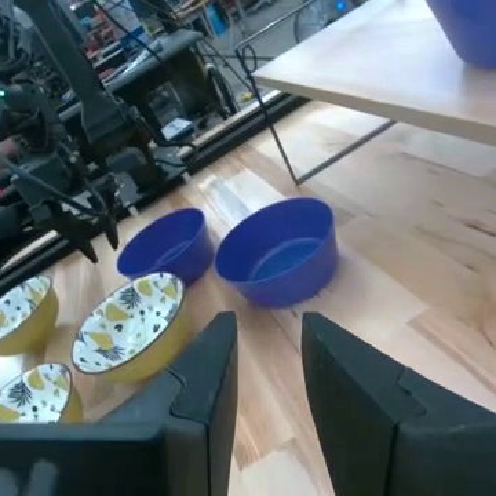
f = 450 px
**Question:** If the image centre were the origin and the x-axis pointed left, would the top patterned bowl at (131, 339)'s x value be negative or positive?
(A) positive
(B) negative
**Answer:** (A)

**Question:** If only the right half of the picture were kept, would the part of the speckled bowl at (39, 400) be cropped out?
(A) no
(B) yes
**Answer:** (B)

